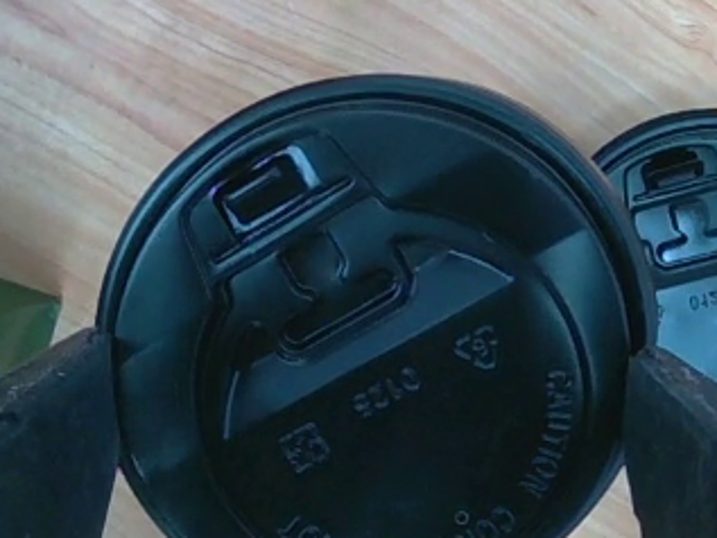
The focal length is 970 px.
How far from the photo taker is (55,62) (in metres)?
0.265

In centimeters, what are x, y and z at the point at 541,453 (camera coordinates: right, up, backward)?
(2.6, -2.6, -13.8)

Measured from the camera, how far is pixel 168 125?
0.265 metres

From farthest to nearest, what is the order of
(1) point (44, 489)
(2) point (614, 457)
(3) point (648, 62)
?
(3) point (648, 62), (2) point (614, 457), (1) point (44, 489)

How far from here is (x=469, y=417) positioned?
137 mm

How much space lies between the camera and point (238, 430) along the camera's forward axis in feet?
0.452

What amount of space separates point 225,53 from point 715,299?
0.479ft

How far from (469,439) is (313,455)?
0.88 inches

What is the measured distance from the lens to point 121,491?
0.902 ft

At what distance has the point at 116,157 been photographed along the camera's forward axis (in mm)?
266

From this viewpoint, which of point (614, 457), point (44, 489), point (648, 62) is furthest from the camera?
point (648, 62)

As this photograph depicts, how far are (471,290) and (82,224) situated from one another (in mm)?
163

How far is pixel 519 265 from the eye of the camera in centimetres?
13.4

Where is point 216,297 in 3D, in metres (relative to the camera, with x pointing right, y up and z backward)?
(-0.019, -0.004, -0.134)

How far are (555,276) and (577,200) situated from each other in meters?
0.011

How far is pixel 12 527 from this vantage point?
0.359 feet

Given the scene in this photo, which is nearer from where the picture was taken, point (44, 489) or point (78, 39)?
point (44, 489)

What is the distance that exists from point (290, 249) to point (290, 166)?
1.1 centimetres

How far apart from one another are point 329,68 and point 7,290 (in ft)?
0.337

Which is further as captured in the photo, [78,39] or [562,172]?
[78,39]

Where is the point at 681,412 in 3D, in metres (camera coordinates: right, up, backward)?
(0.038, -0.017, -0.113)

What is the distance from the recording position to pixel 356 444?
0.139 metres

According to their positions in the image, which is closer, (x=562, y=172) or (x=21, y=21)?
(x=562, y=172)
